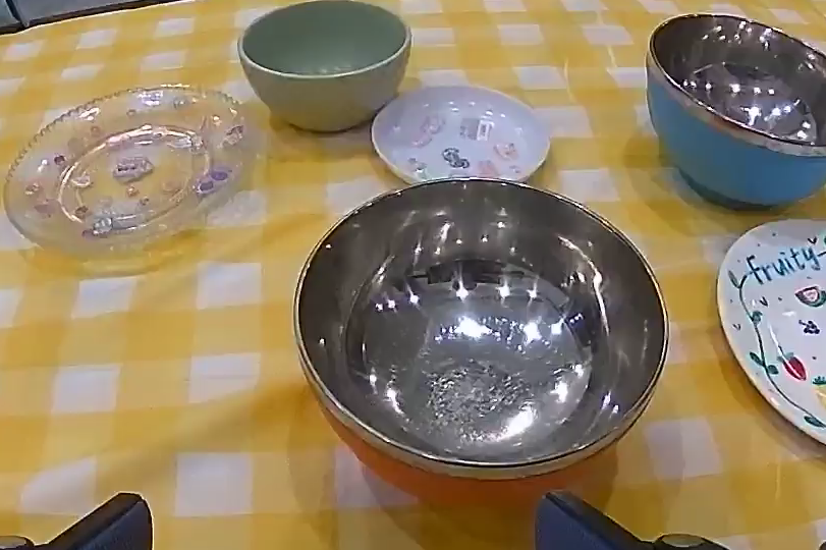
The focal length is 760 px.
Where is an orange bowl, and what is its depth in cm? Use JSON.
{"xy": [481, 337], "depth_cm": 29.6}
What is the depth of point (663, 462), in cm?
28.6
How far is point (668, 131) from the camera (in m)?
0.360
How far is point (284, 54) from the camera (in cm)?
43.7
